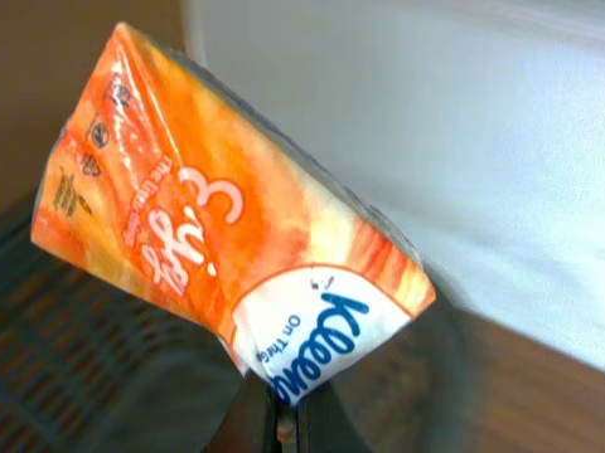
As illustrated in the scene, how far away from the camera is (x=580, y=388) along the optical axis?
522 mm

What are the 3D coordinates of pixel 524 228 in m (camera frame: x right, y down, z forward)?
(0.254, 0.002, 0.471)

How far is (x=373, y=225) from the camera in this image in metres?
0.070

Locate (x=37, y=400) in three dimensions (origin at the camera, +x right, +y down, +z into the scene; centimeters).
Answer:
(-21.3, 14.0, 32.0)

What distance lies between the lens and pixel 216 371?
455mm

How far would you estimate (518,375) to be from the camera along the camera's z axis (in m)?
0.527

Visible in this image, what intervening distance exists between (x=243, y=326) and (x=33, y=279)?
27.4 centimetres

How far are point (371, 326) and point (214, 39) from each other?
0.520 meters

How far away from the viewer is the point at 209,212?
74mm

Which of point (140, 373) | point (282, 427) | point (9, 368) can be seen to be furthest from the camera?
point (140, 373)

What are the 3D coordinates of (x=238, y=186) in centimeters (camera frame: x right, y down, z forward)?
(-1.1, -0.7, 7.2)

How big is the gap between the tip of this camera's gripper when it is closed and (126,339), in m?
0.353

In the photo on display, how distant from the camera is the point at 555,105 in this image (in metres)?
0.381

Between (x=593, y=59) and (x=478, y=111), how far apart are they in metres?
0.099

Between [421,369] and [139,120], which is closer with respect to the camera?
[139,120]

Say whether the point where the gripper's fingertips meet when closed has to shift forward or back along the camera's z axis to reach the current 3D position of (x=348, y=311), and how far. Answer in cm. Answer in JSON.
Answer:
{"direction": "back", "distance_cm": 2.4}

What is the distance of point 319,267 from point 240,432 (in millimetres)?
29

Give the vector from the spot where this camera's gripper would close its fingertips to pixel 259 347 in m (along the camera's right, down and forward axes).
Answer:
(-0.005, -0.012, -0.021)

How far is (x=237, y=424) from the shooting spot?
0.064 metres

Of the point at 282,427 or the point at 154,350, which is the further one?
the point at 154,350

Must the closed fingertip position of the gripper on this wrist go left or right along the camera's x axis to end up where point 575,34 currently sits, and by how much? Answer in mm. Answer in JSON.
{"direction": "right", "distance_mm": 230}

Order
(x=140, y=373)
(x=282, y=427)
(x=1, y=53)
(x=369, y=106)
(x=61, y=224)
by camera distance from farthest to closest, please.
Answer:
(x=369, y=106), (x=140, y=373), (x=1, y=53), (x=61, y=224), (x=282, y=427)

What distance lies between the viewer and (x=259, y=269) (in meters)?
0.073

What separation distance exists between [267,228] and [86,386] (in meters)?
0.381

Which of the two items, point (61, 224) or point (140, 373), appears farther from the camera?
point (140, 373)

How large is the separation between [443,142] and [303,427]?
17.25 inches

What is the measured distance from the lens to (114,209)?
0.266 ft
